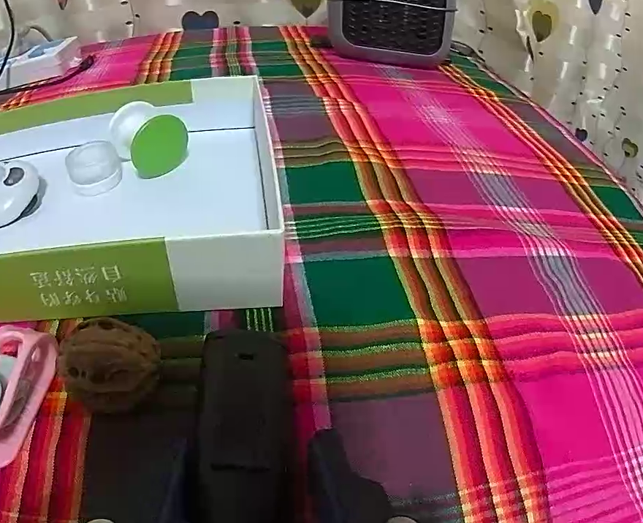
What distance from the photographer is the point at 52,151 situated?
0.241 metres

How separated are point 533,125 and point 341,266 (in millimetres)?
257

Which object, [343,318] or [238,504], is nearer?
[238,504]

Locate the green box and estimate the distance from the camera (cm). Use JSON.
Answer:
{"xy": [73, 279], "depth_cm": 13.5}

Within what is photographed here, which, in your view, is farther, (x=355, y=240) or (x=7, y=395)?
(x=355, y=240)

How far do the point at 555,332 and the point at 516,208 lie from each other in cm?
8.7

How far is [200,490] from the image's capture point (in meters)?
0.092

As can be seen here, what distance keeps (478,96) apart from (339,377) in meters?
0.320

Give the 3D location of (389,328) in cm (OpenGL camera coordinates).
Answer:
(2.5, -2.3, -15.9)

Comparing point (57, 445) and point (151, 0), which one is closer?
point (57, 445)

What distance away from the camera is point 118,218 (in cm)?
19.4

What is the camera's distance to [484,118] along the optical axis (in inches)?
12.73

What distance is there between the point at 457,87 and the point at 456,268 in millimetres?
256

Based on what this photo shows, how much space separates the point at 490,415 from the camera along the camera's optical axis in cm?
13.5

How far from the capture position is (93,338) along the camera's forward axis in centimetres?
11.5

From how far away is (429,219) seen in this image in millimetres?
210

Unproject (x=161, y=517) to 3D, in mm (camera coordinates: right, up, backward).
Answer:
(-29, -48, -71)

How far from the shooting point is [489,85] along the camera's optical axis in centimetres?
39.8
